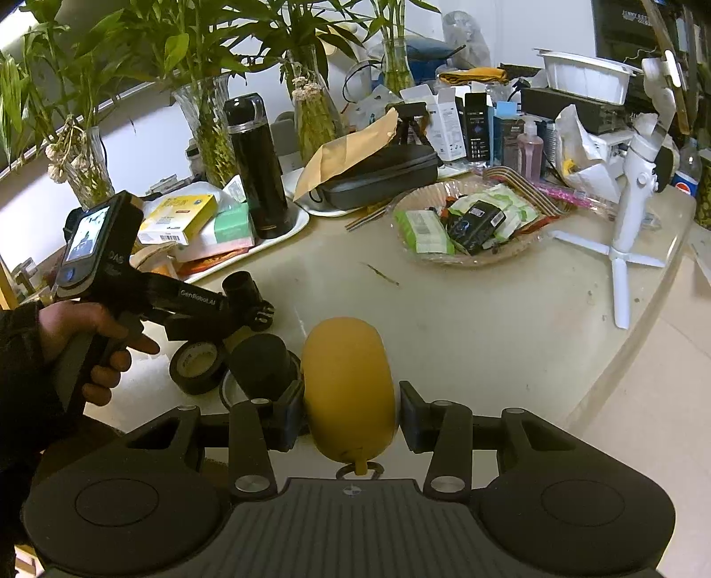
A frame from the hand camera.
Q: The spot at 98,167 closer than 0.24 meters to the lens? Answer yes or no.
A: No.
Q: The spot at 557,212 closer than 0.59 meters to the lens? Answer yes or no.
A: Yes.
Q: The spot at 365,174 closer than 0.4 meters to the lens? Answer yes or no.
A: No.
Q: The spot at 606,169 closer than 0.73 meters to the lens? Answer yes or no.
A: Yes.
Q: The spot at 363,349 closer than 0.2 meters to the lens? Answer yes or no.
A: Yes.
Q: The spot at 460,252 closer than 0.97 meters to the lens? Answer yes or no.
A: Yes.
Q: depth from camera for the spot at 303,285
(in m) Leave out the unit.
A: 0.430
